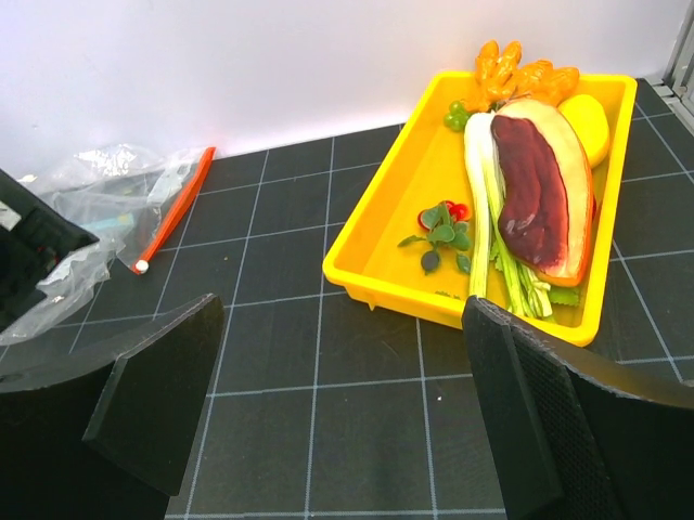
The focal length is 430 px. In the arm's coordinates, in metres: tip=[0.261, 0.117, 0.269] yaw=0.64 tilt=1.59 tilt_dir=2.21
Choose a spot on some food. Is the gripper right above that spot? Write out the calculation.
Food: pixel (545, 217)
Going straight down, the gripper lands at: (429, 486)
Error right in the picture: about 0.141 m
Error up in the picture: about 0.204 m
Picture right, in the arm's axes = (cos(yaw), sin(yaw)) = (cos(0.64), sin(0.64)) = (0.802, 0.597)
Picture up, in the arm's axes = (-sin(yaw), cos(yaw)) = (-0.597, 0.802)
Move = error right * picture right + error up * picture up = 0.141 * (0.802, 0.597) + 0.204 * (-0.597, 0.802) = (-0.009, 0.248) m
Goal = tip + move = (0.261, 0.117) + (-0.009, 0.248) = (0.252, 0.365) m
Distance to move = sqrt((-0.009)^2 + 0.248^2) = 0.248 m
Lined up (within 0.02 m)? 0.248 >= 0.02, so no
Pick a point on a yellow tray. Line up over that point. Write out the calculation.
Yellow tray: pixel (420, 173)
Going straight down, the gripper lands at: (429, 486)
Error right in the picture: about 0.034 m (measured in the arm's xy plane; from this camera angle, the point appears left of the landing spot)
Error up in the picture: about 0.367 m
Picture right, in the arm's axes = (cos(yaw), sin(yaw)) = (cos(0.64), sin(0.64)) = (0.802, 0.597)
Picture up, in the arm's axes = (-sin(yaw), cos(yaw)) = (-0.597, 0.802)
Move = error right * picture right + error up * picture up = 0.034 * (0.802, 0.597) + 0.367 * (-0.597, 0.802) = (-0.192, 0.315) m
Goal = tip + move = (0.261, 0.117) + (-0.192, 0.315) = (0.069, 0.432) m
Distance to move = sqrt((-0.192)^2 + 0.315^2) = 0.369 m
Lined up to begin with (within 0.02 m)? 0.369 >= 0.02, so no
